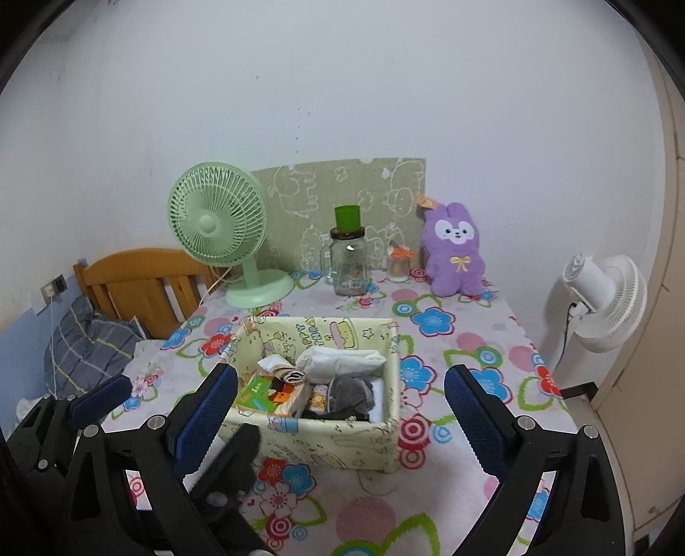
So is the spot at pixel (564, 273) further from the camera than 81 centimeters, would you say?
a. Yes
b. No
b.
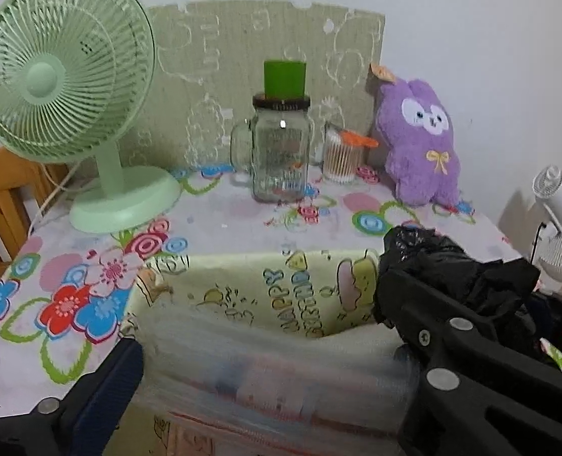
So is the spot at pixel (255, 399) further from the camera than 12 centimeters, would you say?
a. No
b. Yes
a.
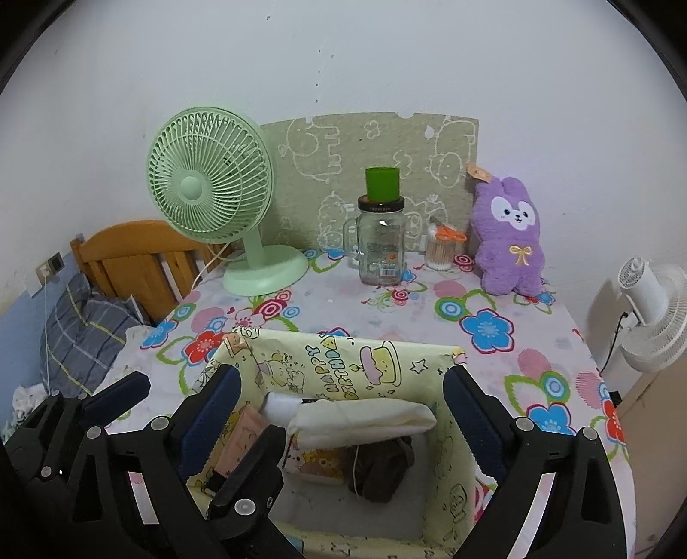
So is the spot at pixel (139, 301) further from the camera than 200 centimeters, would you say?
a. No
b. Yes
a.
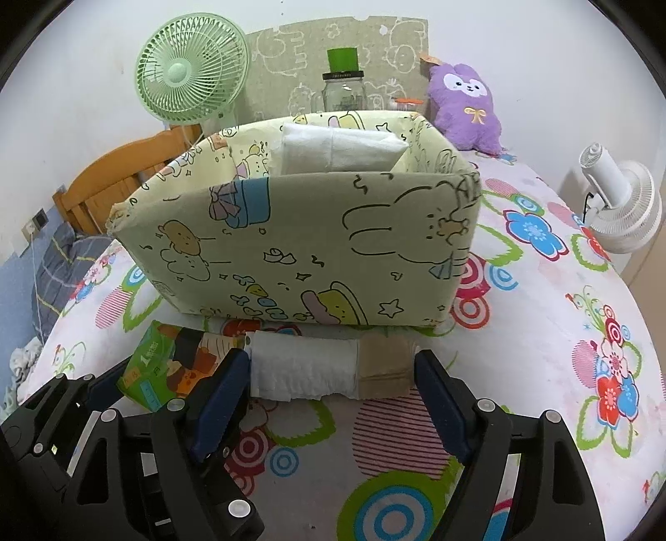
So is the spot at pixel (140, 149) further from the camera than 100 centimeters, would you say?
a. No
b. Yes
a.
